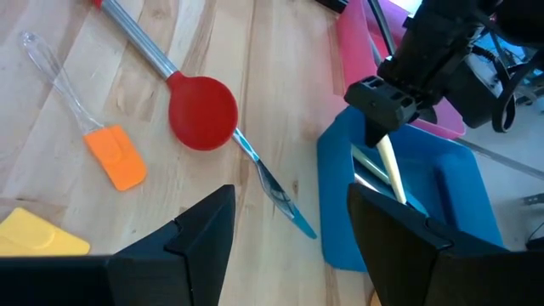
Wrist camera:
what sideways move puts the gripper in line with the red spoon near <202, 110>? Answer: left 7.9 cm
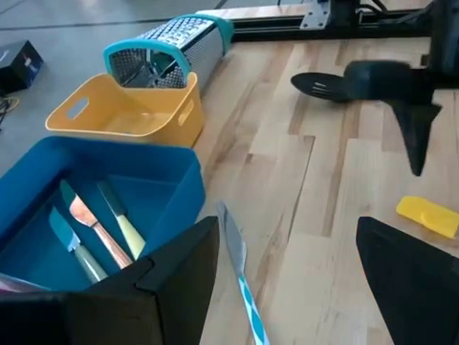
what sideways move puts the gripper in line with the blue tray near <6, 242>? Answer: left 33.8 cm
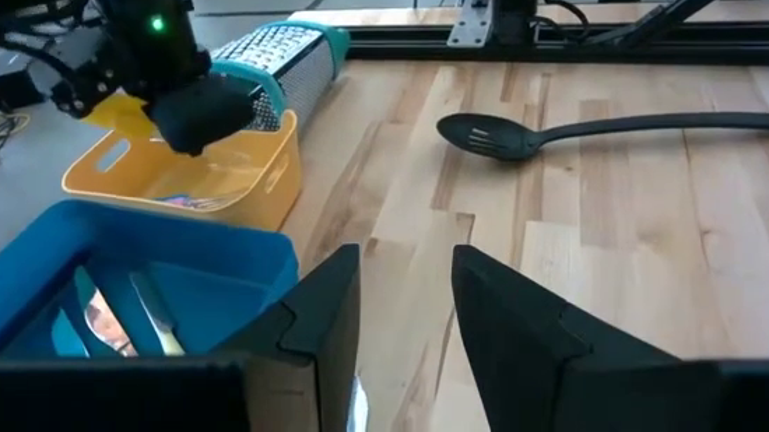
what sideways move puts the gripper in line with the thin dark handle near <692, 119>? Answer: right 30.0 cm
